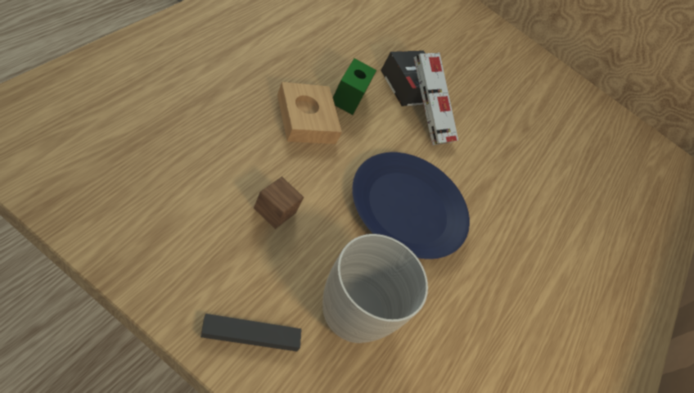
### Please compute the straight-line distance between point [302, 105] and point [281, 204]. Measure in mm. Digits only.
218

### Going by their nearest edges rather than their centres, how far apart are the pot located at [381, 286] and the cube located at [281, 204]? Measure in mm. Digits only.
97

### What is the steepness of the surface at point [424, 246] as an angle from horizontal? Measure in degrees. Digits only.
22

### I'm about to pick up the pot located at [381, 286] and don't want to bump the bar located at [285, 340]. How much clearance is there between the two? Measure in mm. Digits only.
35

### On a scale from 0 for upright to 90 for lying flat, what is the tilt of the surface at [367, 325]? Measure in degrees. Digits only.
2

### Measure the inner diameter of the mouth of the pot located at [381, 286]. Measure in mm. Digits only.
108

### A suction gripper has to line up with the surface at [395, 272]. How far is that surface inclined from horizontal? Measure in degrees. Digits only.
84

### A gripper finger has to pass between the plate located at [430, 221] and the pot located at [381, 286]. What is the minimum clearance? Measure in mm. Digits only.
58

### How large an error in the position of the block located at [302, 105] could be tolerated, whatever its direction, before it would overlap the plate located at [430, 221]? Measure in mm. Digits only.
55

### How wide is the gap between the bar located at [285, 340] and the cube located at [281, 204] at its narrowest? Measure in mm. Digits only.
140

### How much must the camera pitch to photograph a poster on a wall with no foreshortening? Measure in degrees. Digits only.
49

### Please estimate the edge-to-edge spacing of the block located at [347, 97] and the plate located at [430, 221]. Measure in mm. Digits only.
93

